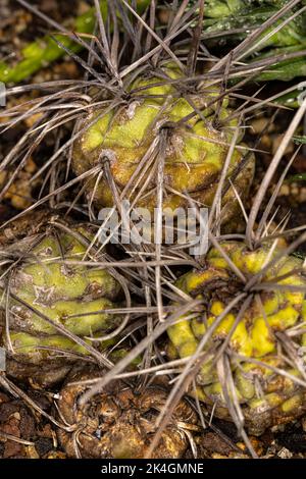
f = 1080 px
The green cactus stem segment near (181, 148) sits 18.6 cm from the camera.
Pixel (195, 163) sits 18.7 cm from the camera.
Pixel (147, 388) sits 19.2 cm from the camera.
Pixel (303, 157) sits 22.6 cm from the camera.
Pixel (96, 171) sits 18.8 cm from the camera.
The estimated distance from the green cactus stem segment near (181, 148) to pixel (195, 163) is 0.4 cm.
